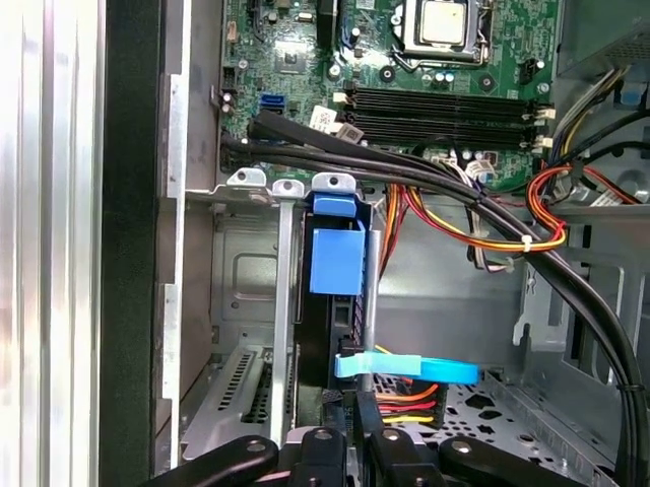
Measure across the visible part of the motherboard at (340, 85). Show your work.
True size ≈ 24.3 cm
Opposite edges: (222, 79), (549, 96)
Apparent size = √((549 − 222)² + (96 − 79)²) = 327 px
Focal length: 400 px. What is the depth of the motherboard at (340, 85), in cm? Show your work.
Depth = focal length × true size / apparent size = 400 × 24.3 / 327 = 29.7 cm
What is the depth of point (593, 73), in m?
0.30
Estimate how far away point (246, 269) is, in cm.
31.3
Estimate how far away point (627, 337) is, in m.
0.20
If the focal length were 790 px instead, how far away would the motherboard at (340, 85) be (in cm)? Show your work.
Depth = focal length × true size / apparent size = 790 × 24.3 / 327 = 58.7 cm
